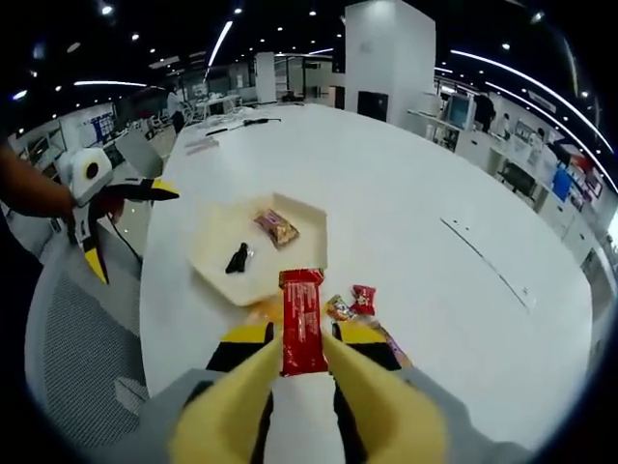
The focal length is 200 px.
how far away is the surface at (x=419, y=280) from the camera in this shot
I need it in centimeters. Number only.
26.1
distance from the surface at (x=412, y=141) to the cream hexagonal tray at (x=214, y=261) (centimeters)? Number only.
92.7
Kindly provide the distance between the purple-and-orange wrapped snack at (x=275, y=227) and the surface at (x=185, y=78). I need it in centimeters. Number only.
701.0
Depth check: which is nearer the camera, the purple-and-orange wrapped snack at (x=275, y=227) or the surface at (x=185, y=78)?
purple-and-orange wrapped snack at (x=275, y=227)
